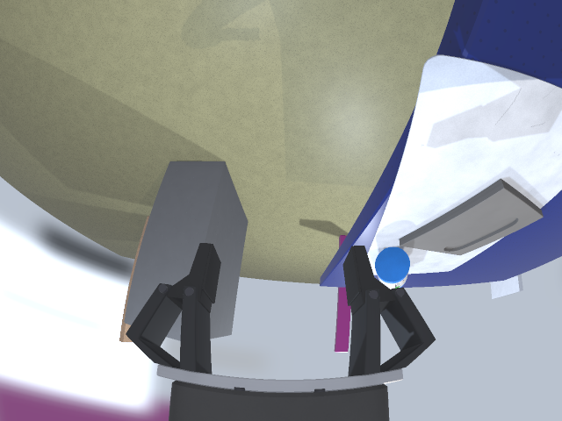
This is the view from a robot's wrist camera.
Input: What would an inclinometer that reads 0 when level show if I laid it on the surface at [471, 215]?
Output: 0 deg
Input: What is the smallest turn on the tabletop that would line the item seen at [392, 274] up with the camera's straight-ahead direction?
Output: 29 deg
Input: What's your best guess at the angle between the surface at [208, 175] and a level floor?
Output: 90 deg
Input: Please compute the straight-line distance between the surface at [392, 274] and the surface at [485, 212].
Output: 16 centimetres
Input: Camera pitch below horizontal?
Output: 26 deg
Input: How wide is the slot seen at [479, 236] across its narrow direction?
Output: 4 centimetres
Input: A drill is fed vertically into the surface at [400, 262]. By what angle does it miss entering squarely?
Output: 90 deg
